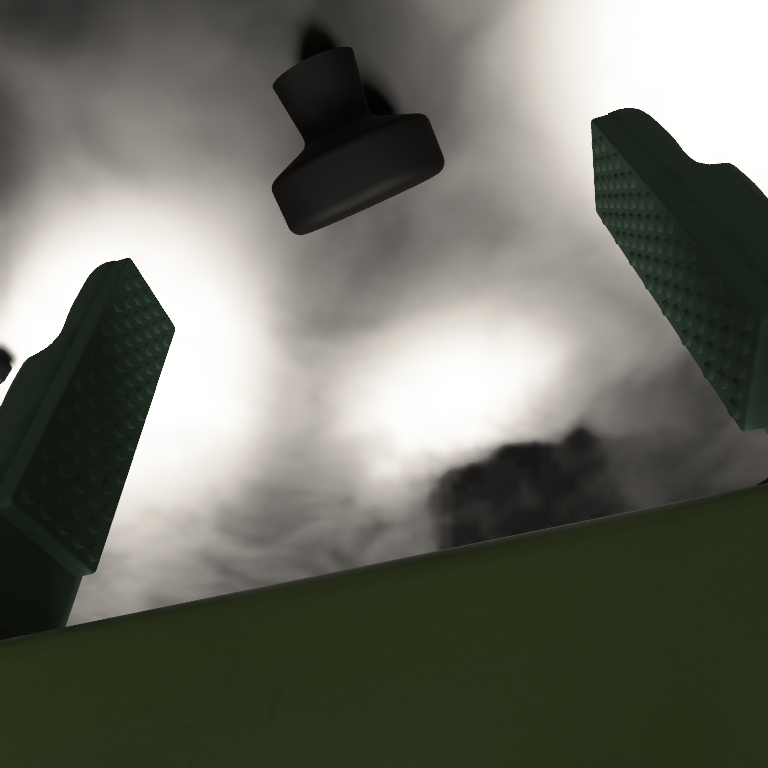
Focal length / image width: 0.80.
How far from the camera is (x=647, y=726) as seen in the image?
3.7cm

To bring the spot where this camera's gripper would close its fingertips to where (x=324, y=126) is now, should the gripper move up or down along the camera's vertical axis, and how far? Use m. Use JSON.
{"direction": "up", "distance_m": 0.045}

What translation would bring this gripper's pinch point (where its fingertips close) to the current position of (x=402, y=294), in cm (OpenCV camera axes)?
(1.3, -0.5, 12.8)

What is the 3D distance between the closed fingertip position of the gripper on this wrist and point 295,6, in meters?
0.10

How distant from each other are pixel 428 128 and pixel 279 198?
0.167ft

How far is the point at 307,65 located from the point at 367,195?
1.72 inches

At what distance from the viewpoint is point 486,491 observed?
1.196ft

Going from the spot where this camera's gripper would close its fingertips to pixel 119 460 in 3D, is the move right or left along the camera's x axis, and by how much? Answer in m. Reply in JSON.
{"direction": "left", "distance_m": 0.046}

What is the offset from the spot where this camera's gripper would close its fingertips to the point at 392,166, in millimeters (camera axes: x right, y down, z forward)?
(8, -29, 38)

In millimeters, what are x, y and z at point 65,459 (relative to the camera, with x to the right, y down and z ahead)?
(-54, 13, 105)

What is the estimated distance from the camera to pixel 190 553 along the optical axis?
1.283ft

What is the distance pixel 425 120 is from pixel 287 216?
0.05 m

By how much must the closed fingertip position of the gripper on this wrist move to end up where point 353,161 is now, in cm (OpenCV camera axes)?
(-0.4, -3.0, 3.6)

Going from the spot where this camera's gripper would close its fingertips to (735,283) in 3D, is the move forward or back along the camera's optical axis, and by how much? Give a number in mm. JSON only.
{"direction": "back", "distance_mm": 61}

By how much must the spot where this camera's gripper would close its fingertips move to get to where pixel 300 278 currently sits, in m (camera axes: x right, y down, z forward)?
(-0.030, -0.010, 0.120)

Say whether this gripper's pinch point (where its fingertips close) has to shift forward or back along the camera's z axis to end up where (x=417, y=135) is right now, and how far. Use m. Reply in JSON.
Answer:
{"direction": "forward", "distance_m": 0.043}

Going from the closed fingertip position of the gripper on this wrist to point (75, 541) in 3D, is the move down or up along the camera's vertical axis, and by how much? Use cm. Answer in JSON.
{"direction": "down", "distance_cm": 6.0}

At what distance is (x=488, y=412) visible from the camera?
1.053ft

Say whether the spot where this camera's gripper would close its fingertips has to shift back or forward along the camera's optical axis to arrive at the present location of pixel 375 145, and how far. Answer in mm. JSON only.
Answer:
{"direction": "forward", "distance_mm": 36}

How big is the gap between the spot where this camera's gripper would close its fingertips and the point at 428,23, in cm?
10.4
